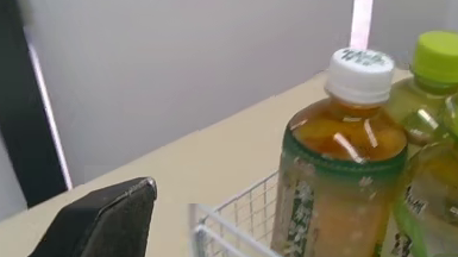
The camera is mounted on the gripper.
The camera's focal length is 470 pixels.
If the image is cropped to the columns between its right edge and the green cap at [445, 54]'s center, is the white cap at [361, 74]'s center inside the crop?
No.
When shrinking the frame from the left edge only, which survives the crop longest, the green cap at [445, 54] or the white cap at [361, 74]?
The green cap.
